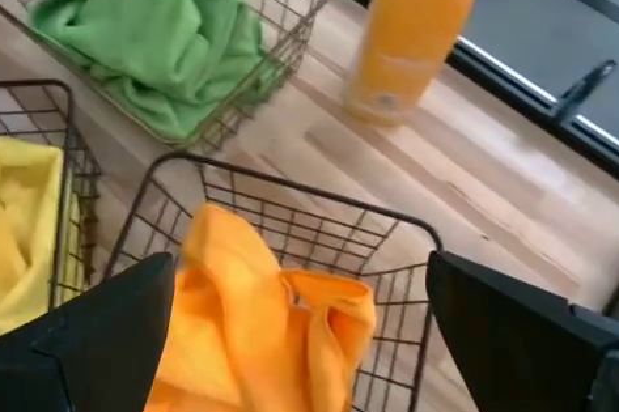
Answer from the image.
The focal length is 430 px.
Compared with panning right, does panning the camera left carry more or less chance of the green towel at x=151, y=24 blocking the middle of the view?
More

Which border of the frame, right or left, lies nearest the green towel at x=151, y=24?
Left

